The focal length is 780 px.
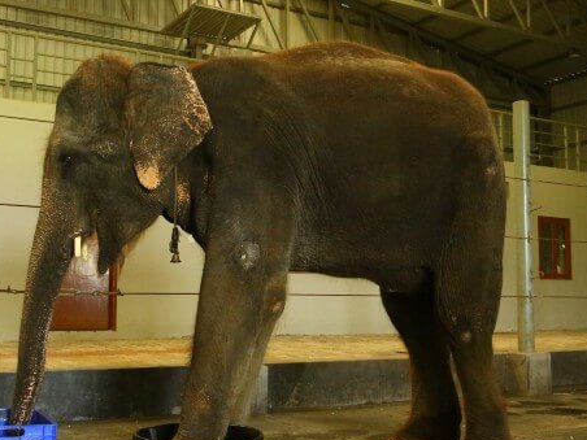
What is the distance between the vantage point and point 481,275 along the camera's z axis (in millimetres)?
4368

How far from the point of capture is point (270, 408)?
261 inches

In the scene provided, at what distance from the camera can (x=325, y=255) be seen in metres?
4.30

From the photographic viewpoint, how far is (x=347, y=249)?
14.1ft

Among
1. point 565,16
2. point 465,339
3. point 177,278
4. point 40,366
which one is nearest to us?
point 40,366

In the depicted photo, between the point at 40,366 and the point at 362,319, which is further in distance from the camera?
the point at 362,319

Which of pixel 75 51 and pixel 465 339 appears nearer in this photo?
pixel 465 339

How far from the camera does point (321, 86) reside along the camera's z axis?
4294mm

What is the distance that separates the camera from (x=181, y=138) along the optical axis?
3.77 meters

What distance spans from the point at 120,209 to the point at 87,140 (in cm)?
39

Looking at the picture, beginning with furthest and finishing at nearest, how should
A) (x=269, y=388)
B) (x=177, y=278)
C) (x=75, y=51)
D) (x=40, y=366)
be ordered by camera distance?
(x=75, y=51), (x=177, y=278), (x=269, y=388), (x=40, y=366)

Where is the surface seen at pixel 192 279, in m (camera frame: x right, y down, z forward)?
(-1.46, 0.87, 11.23)

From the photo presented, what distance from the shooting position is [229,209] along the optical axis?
12.2ft

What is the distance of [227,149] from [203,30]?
14463 mm

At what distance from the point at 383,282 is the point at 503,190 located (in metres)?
0.89

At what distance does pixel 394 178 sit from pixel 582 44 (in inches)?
692

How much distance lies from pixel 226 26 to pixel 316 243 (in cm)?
1400

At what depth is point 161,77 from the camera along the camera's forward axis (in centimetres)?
387

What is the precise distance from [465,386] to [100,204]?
2269 millimetres

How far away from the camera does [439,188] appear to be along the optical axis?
14.5 feet

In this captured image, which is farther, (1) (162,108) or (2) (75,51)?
(2) (75,51)

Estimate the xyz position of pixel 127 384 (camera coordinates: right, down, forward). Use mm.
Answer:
(-1319, 1314, 6128)

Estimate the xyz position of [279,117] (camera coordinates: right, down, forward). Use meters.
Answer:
(-0.07, -0.53, 4.04)
